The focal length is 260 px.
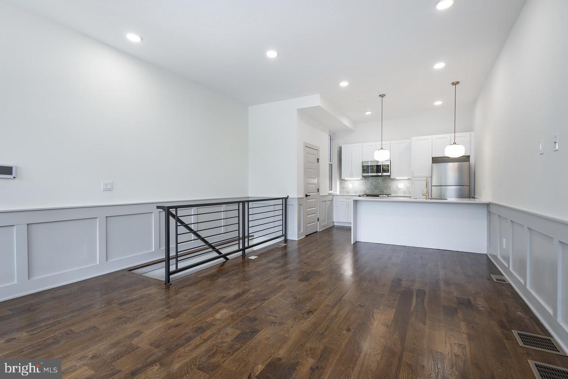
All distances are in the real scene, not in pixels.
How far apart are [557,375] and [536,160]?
1.70 m

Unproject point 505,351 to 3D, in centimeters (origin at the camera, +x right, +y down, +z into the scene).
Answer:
(154, 112, 181)

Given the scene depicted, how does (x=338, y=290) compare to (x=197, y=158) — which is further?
(x=197, y=158)

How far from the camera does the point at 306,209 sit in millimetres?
5836

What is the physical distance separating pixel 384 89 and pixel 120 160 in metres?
4.59

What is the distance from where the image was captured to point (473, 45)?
11.1ft

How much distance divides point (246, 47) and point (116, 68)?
70.5 inches

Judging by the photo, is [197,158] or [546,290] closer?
[546,290]

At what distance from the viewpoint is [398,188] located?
720cm

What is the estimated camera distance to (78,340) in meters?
1.96

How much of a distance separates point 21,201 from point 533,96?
5172mm

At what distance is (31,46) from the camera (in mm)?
2789

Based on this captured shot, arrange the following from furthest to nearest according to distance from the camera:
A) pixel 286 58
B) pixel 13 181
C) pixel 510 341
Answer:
pixel 286 58
pixel 13 181
pixel 510 341

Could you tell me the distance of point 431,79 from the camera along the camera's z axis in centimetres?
447

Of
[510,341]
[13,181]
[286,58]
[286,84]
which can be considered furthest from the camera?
[286,84]

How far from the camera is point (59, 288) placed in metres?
2.92

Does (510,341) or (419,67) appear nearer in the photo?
(510,341)

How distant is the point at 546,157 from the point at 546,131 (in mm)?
209

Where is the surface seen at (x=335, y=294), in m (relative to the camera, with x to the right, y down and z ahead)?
(0.54, 1.11, 2.75)

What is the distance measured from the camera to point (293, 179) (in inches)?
215

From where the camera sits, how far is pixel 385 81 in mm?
4531

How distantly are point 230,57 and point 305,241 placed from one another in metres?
3.59

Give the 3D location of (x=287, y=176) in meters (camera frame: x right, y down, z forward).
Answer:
(0.08, -0.28, 5.52)
